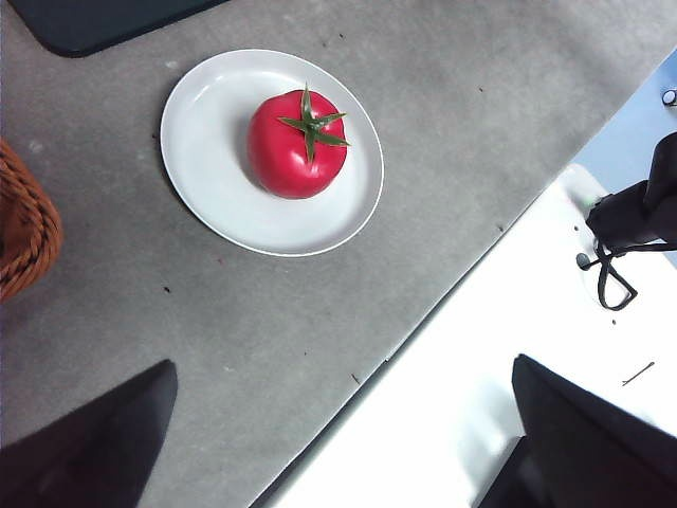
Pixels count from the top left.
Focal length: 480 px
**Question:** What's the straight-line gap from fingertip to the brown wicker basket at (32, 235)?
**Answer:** 23.1 cm

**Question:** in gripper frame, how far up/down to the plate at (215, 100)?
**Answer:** 5.1 cm up

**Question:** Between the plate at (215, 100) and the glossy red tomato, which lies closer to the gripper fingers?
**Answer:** the glossy red tomato

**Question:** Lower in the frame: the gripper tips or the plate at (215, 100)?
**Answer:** the gripper tips

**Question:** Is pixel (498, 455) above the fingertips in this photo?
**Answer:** no

